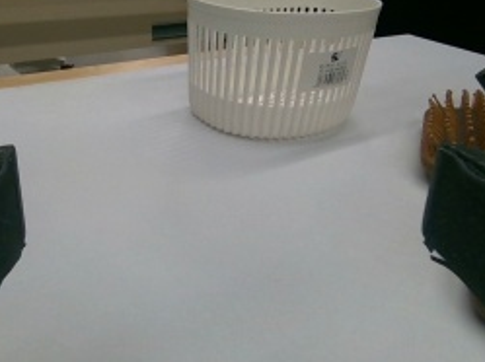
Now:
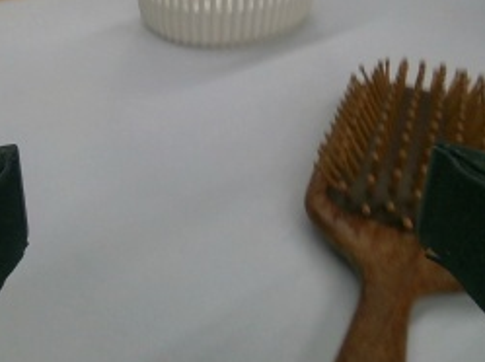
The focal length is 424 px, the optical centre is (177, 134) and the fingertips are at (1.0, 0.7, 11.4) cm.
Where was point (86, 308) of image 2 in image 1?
out of view
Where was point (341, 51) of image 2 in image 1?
[387, 151]
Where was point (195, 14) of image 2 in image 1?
[248, 107]
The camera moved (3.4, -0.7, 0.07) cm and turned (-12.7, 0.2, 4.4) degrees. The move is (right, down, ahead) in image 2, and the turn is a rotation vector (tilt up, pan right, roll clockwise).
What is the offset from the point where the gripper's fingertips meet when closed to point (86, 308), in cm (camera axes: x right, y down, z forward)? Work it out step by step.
Match in image 1: out of view, so can't triangulate
Estimated depth ≈ 16.6 cm
Right of the camera = (x - centre x) * depth / focal length = (86 - 177) * 16.6 / 424 = -3.6 cm
Down from the camera = (y - centre y) * depth / focal length = (308 - 134) * 16.6 / 424 = 6.8 cm
From the fingertips = (right, down, depth) - fingertips = (-3.6, 6.8, 16.6) - (1.0, 0.7, 11.4) = (-4.6, 6.1, 5.2) cm
Between the fingers? no
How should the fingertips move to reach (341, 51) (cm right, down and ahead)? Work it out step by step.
Match in image 1: (387, 151)
Lens distortion: small
Without the rotation = (387, 151) rotated by (12.7, -0.2, -4.4) degrees = (386, 40)
Shift in x = 386 - 341 = 45 px
Pixels from centre = 386 - 177 = 209 px
Depth = (focal length * move right - pixels from centre * move ahead) / shift = (424 * 3.4 - 209 * 0.07) / 45 = (1441.6 - 14.63) / 45 = 1426.97 / 45 = 31.7 cm
Right of the camera = (x - centre x) * depth / focal length = (341 - 177) * 31.7 / 424 = 12.3 cm
Down from the camera = (y - centre y) * depth / focal length = (51 - 134) * 31.7 / 424 = -6.2 cm
From the fingertips = (right, down, depth) - fingertips = (12.3, -6.2, 31.7) - (1.0, 0.7, 11.4) = (11.3, -6.9, 20.3) cm
Between the fingers? no
